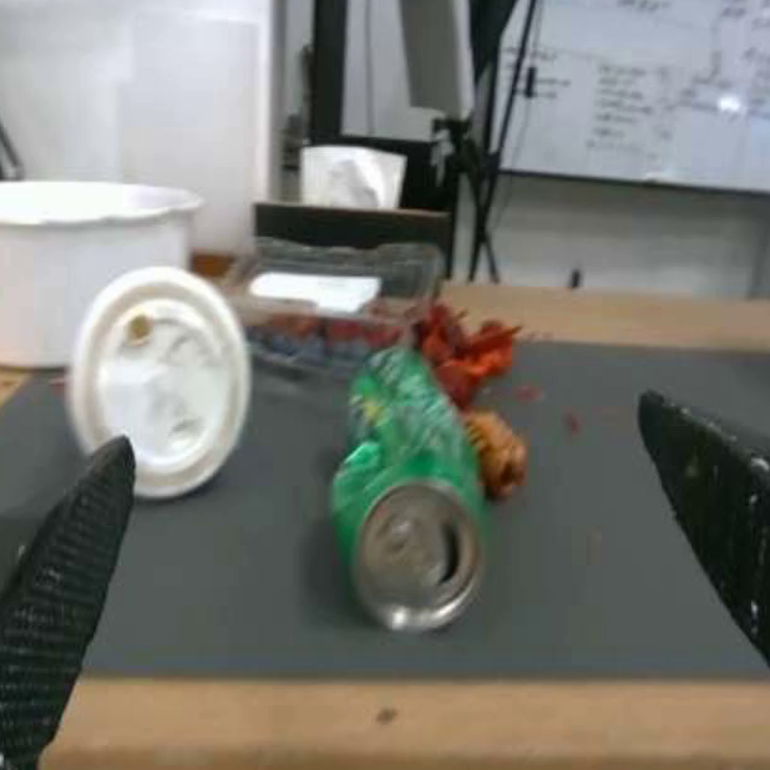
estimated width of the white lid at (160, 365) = 9.0 centimeters
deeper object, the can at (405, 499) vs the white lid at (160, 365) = the white lid
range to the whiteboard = 242.4 centimeters
